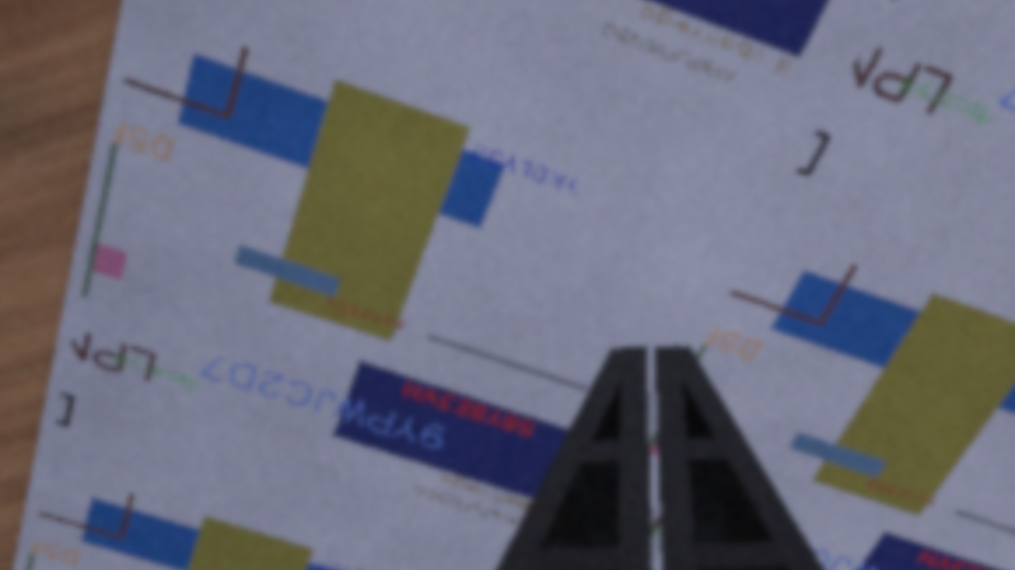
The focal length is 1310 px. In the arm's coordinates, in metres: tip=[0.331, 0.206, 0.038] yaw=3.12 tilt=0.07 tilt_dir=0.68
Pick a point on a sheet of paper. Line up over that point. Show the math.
Sheet of paper: at (799, 99)
Where the gripper would land: (661, 209)
Offset right in the picture ≈ 0.019 m
Offset up in the picture ≈ 0.017 m
Picture right, in the arm's axes = (cos(yaw), sin(yaw)) = (cos(3.12), sin(3.12)) = (-1.000, 0.022)
Picture up, in the arm's axes = (-sin(yaw), cos(yaw)) = (-0.022, -1.000)
Move = offset right × picture right + offset up × picture up = 0.019 × (-1.000, 0.022) + 0.017 × (-0.022, -1.000) = (-0.019, -0.017) m
Target = tip + move = (0.331, 0.206) + (-0.019, -0.017) = (0.312, 0.189) m
Length of the move = √((-0.019)² + (-0.017)²) = 0.025 m
Lined up before moving (within 0.02 m)? 0.025 ≥ 0.02, so no
